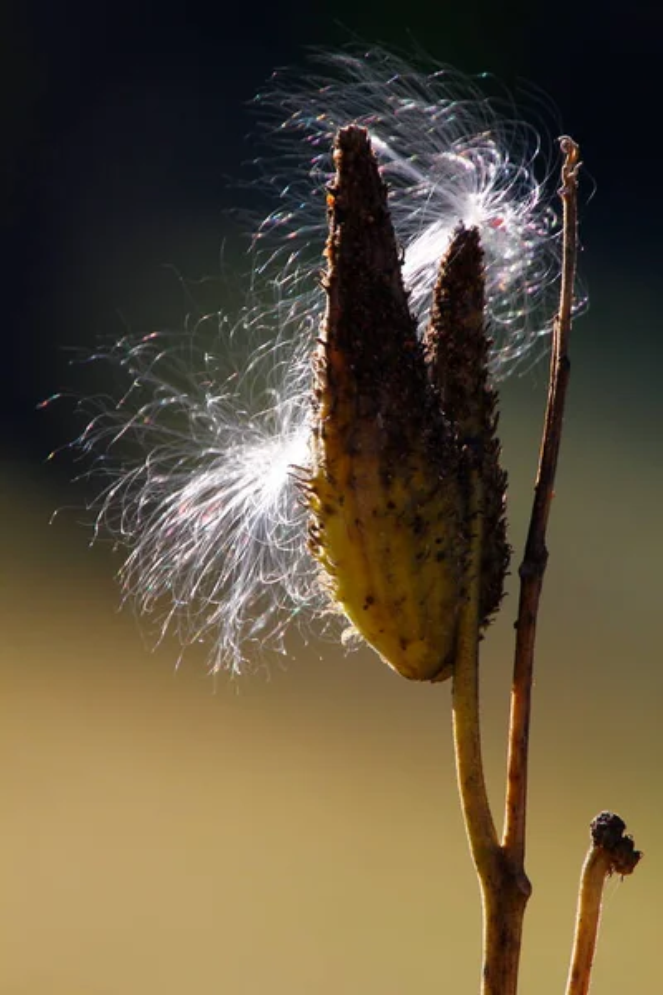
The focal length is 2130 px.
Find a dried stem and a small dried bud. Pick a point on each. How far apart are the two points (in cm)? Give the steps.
Dried stem: pixel (537, 521), depth: about 36.8 cm
Small dried bud: pixel (615, 843), depth: about 35.9 cm
Difference across the image: about 5.5 cm
Depth difference = 36.8 - 35.9 = 0.9 cm
Total distance = sqrt(difference across the image^2 + depth difference^2) = sqrt(5.5^2 + 0.9^2) = 5.6 cm
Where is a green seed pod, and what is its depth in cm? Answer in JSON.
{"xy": [380, 440], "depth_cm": 35.6}
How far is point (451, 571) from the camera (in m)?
0.364
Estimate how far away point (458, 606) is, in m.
0.368
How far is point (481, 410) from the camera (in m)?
0.369
